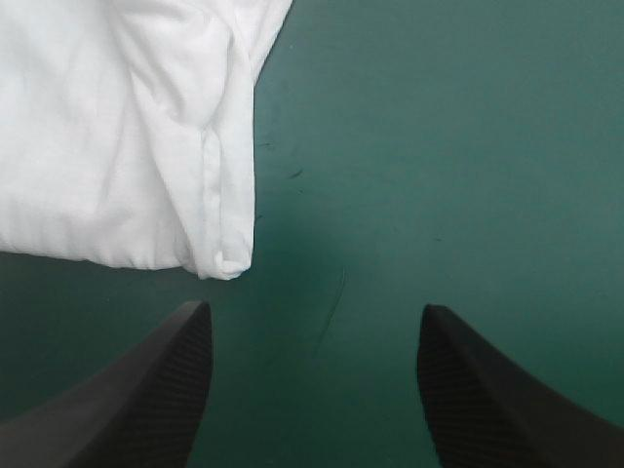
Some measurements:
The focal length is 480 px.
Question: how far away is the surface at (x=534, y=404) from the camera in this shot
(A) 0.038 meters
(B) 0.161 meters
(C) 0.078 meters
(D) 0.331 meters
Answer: (C) 0.078 meters

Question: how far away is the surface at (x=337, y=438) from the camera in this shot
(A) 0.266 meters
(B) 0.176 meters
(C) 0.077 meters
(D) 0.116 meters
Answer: (A) 0.266 meters

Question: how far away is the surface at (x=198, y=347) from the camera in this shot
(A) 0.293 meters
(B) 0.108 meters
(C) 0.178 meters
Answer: (B) 0.108 meters

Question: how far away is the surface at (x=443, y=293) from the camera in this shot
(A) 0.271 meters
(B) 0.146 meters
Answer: (A) 0.271 meters

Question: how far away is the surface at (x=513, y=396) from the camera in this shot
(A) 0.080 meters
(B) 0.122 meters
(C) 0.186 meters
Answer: (A) 0.080 meters

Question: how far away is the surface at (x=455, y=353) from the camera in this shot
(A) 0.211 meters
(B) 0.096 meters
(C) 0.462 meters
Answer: (B) 0.096 meters

